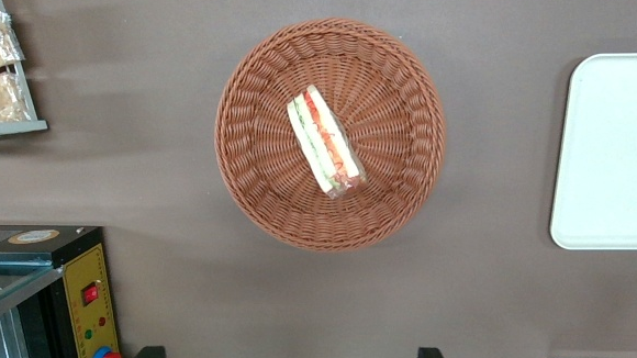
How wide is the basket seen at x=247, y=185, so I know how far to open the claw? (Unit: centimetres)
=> 29.4 cm
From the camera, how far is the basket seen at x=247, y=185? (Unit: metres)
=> 0.585 m
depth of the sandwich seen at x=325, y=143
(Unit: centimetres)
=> 49.7 cm
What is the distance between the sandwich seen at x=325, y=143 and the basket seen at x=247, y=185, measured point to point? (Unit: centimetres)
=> 14.5 cm
